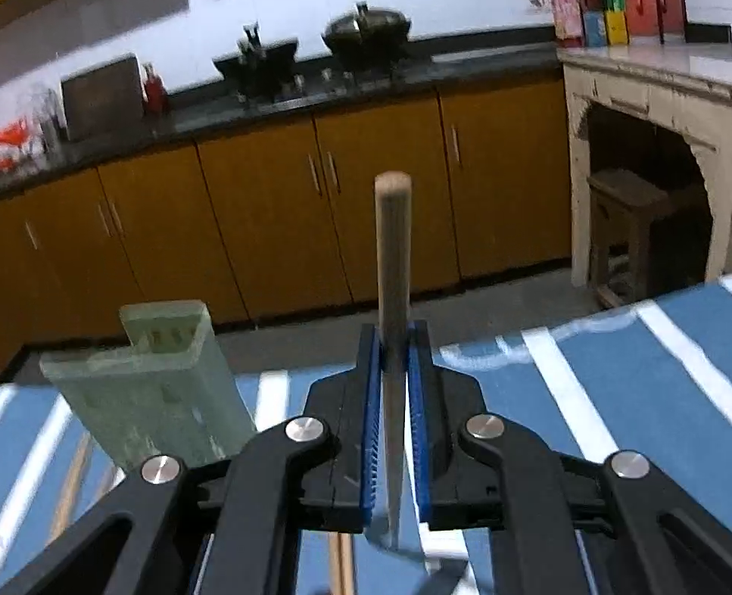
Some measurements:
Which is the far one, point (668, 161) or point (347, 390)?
Point (668, 161).
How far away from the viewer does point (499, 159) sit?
1.39 m.
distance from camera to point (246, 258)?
1.54 m.
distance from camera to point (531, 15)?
1.62 m.
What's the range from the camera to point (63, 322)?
1.68 m.
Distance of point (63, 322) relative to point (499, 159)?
1.81 m.
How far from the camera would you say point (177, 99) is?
1.74 m.
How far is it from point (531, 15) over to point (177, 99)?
1.56 m.
